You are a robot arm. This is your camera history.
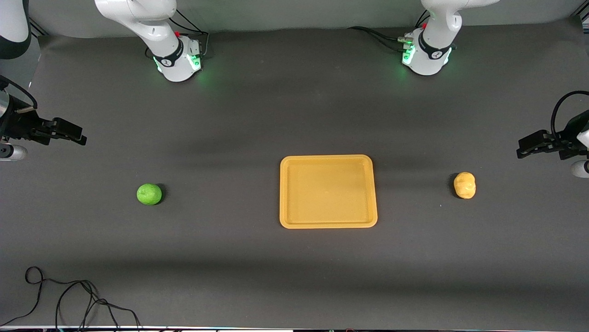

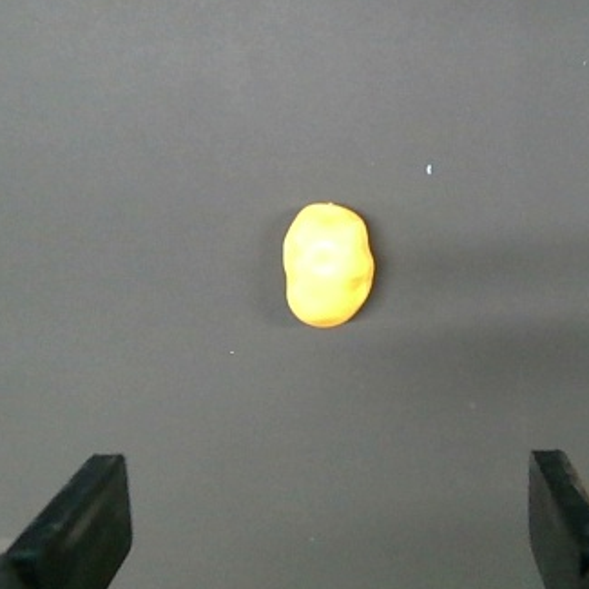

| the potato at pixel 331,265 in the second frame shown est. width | 0.07 metres |
